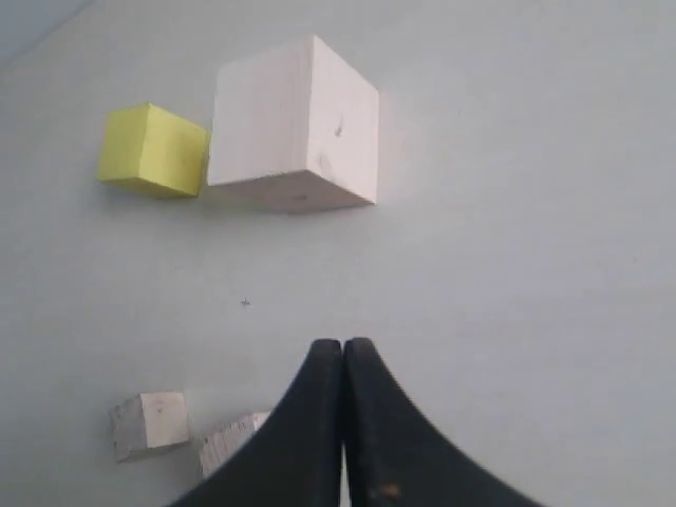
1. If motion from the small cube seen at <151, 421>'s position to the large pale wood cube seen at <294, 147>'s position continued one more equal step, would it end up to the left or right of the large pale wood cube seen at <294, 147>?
Right.
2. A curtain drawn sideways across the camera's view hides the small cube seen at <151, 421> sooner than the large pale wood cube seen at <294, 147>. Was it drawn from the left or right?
Left.
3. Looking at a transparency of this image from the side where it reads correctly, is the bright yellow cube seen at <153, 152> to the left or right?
Left.
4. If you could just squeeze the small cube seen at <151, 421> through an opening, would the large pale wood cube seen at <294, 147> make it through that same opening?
No.
